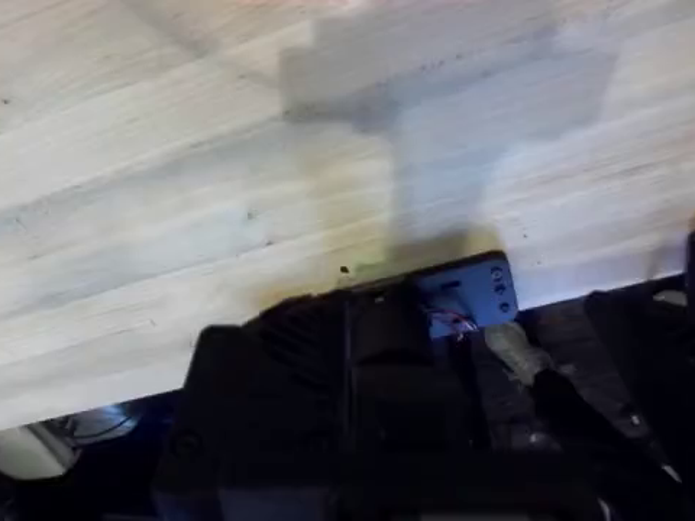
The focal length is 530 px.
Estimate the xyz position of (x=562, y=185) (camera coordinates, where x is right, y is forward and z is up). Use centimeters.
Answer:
(14.5, 35.7, 5.0)

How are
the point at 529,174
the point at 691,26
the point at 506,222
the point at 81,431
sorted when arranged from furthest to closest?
the point at 81,431 → the point at 506,222 → the point at 529,174 → the point at 691,26

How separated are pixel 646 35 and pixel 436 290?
208 millimetres

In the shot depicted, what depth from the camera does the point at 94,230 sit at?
1.256 ft

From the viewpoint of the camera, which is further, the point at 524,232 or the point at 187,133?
the point at 524,232

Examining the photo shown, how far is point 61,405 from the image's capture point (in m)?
0.522

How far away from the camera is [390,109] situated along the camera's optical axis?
0.322 m

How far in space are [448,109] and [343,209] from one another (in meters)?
0.097

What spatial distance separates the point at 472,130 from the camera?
33.1cm

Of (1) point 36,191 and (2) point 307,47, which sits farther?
(1) point 36,191

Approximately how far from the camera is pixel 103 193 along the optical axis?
0.362 meters

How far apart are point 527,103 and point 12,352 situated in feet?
1.542

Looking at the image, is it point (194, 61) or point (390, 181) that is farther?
point (390, 181)

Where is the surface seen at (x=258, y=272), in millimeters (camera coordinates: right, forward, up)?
(-69, 409, -10)

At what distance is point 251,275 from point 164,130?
0.128 meters

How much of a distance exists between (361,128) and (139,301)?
23.5cm

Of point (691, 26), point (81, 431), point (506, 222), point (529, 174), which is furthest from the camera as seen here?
point (81, 431)

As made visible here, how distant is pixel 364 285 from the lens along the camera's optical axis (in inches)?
16.29

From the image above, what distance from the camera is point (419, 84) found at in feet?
1.025

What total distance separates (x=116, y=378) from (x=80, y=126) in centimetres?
25.9

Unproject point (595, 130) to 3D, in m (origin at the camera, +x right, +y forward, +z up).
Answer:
(0.156, 0.331, 0.081)

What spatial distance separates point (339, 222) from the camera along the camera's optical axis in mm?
377

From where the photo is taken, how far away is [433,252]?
394 millimetres
